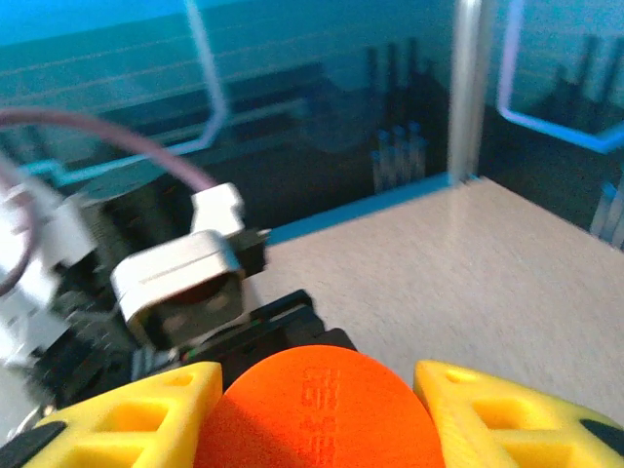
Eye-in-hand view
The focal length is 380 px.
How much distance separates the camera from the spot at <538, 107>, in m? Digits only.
0.666
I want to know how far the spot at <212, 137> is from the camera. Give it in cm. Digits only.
67.3
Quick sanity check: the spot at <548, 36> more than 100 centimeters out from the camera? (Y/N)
N.
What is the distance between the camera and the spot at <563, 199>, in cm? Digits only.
67.2
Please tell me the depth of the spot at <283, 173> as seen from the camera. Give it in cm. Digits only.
75.5
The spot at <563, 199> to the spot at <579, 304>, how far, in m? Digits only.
0.232
